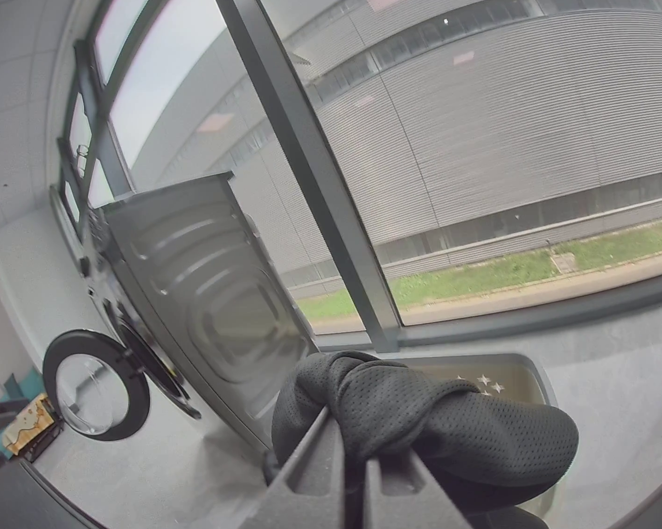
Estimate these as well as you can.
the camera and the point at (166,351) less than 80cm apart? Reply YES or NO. YES
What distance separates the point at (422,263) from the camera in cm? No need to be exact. The point at (422,263) sits about 80cm away.
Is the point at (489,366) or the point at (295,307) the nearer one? The closer one is the point at (489,366).
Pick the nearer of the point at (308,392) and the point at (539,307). That would be the point at (308,392).
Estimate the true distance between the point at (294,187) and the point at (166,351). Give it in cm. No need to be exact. About 65cm, straight-line.
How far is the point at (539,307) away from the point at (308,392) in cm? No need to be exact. Best guess: 93cm.
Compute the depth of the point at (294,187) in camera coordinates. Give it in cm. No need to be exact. The depth is 85cm.
